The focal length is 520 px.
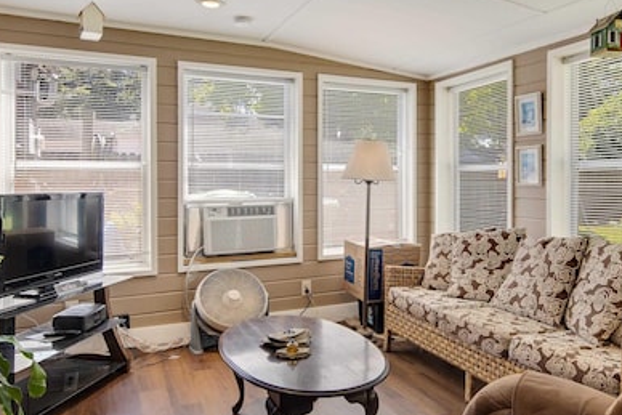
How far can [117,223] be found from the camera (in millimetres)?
4047

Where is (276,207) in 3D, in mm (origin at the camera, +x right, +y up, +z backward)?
(-272, 3, -4398)

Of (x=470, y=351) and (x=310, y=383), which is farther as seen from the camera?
(x=470, y=351)

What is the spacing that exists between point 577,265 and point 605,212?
615mm

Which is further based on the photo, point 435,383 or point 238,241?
point 238,241

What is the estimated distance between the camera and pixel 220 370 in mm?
3567

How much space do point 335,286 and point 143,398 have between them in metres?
1.90

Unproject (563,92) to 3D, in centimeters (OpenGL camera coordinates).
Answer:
(180, 82, -346)

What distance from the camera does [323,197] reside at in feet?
14.9

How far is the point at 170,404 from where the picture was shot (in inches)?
121

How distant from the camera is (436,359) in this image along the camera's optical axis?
12.0ft

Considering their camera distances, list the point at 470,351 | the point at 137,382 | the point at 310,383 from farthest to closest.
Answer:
the point at 137,382 > the point at 470,351 > the point at 310,383

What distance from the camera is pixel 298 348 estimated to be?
2.48 m

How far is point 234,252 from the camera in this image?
14.0 feet

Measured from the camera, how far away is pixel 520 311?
2996 millimetres

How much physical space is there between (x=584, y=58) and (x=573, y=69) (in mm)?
113

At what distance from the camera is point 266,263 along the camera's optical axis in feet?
14.2

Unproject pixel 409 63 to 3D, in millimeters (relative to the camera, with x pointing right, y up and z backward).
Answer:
(870, 1265, -4408)

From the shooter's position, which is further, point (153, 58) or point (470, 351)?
point (153, 58)

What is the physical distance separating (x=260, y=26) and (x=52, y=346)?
2.45m

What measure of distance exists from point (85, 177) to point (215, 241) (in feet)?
3.37

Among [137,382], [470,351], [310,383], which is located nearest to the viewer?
[310,383]

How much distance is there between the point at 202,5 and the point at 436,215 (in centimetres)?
269
